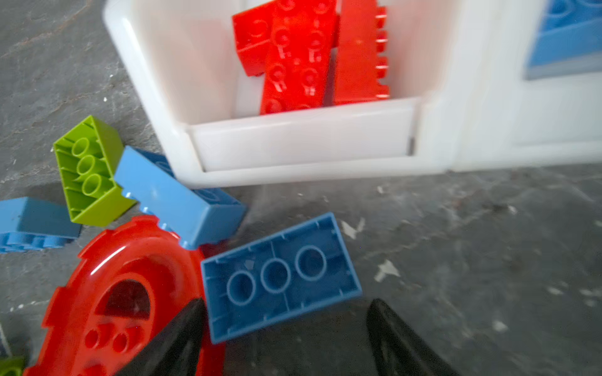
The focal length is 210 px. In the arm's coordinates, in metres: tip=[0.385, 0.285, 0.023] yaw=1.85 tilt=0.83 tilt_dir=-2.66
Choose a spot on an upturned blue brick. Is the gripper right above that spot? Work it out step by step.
Upturned blue brick: at (280, 276)
Going straight down, the gripper lands at: (286, 307)
Error right in the image ≈ -0.001 m
Error up in the image ≈ 0.013 m
Image right, in the arm's axes = (cos(yaw), sin(yaw)) = (cos(1.85), sin(1.85)) = (-0.276, 0.961)
Image up, in the arm's axes = (-sin(yaw), cos(yaw)) = (-0.961, -0.276)
Move = error right × image right + error up × image up = -0.001 × (-0.276, 0.961) + 0.013 × (-0.961, -0.276) = (-0.012, -0.005) m
Target = tip + move = (0.385, 0.285) + (-0.012, -0.005) = (0.373, 0.280) m
Length of the move = √((-0.012)² + (-0.005)²) = 0.013 m
Lined up (within 0.02 m)? 0.013 < 0.02, so yes
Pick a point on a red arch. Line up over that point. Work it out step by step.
Red arch: at (107, 293)
Going straight down, the gripper lands at: (286, 307)
Error right in the image ≈ -0.093 m
Error up in the image ≈ 0.005 m
Image right, in the arm's axes = (cos(yaw), sin(yaw)) = (cos(1.85), sin(1.85)) = (-0.276, 0.961)
Image up, in the arm's axes = (-sin(yaw), cos(yaw)) = (-0.961, -0.276)
Move = error right × image right + error up × image up = -0.093 × (-0.276, 0.961) + 0.005 × (-0.961, -0.276) = (0.021, -0.091) m
Target = tip + move = (0.385, 0.285) + (0.021, -0.091) = (0.406, 0.194) m
Length of the move = √(0.021² + (-0.091)²) = 0.093 m
Lined up before moving (within 0.02 m)? 0.093 ≥ 0.02, so no
